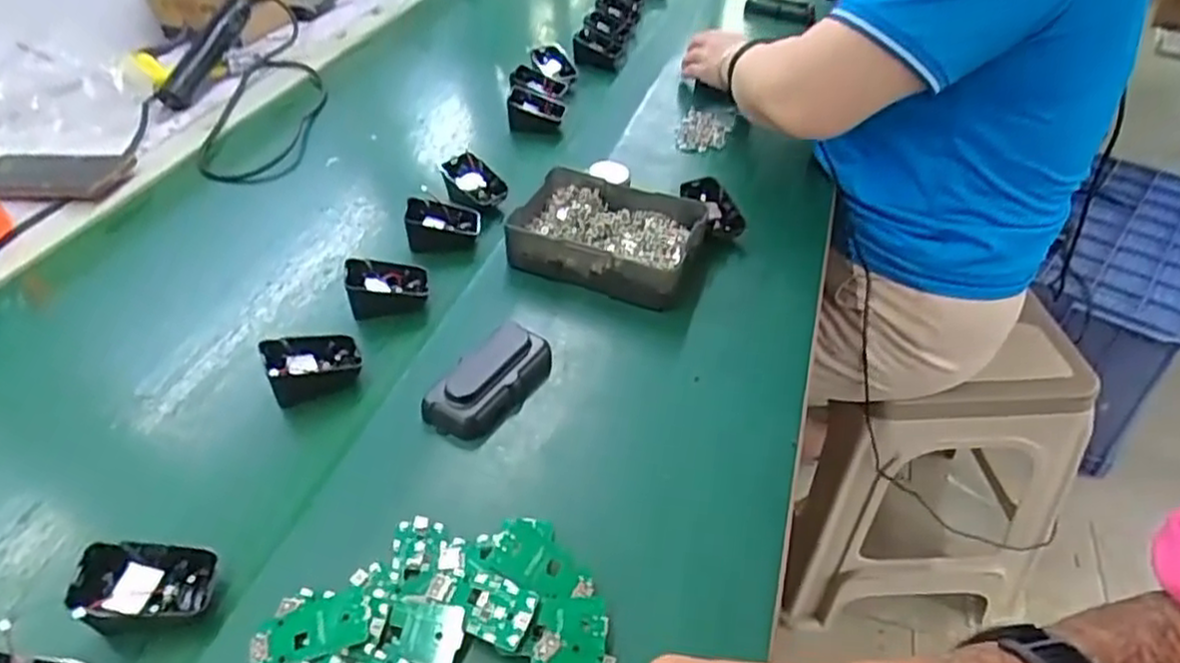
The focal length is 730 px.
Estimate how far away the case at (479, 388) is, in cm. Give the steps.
Opposite edges: (439, 433), (540, 336)
True size ≈ 10.5 cm
Apparent size = √((540 − 439)² + (433 − 336)²) = 140 px
Depth = focal length × true size / apparent size = 730 × 10.5 / 140 = 54.8 cm
